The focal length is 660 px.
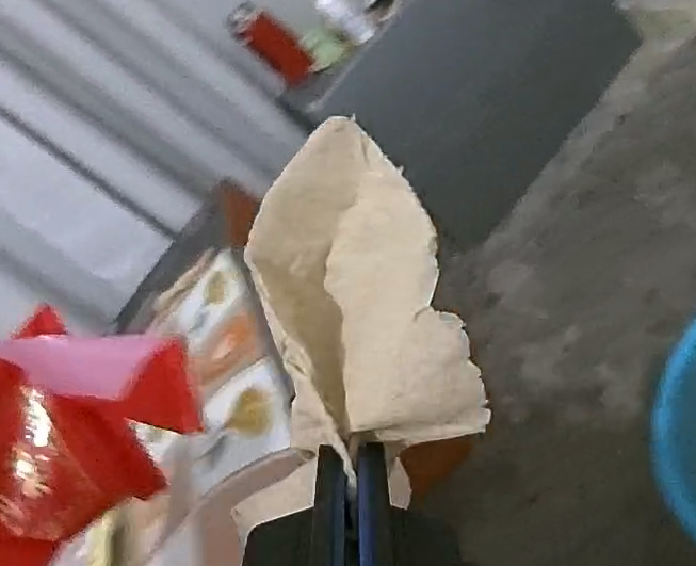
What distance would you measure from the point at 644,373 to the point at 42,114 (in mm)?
1035

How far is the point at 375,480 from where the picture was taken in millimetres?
107

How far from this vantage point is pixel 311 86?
1.081m

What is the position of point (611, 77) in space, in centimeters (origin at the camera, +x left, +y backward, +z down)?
(-48.9, -110.9, -38.8)

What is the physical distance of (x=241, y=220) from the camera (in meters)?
0.923

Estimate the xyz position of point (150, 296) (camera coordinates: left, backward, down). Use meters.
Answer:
(0.315, -1.012, 0.021)

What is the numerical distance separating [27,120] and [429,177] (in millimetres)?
714

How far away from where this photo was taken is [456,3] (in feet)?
3.237

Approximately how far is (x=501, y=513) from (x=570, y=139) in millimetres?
688

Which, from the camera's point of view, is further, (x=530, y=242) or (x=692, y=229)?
(x=530, y=242)

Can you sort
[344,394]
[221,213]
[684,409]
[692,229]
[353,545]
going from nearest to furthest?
1. [353,545]
2. [344,394]
3. [684,409]
4. [692,229]
5. [221,213]

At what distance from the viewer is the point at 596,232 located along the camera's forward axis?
3.058ft

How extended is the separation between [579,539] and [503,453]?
0.185 meters

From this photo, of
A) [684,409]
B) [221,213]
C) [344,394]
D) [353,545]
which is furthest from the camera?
[221,213]

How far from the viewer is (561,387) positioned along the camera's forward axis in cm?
81.2

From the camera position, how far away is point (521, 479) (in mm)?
775

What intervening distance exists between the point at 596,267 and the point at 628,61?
48.9 centimetres

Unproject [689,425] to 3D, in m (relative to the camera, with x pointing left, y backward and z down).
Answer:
(-0.262, -0.445, 0.108)

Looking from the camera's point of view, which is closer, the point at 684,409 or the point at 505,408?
the point at 684,409

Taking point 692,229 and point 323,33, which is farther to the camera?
point 323,33

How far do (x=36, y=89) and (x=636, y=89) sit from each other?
1063 mm

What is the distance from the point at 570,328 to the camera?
0.861 meters

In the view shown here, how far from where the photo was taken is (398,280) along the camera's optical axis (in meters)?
0.123
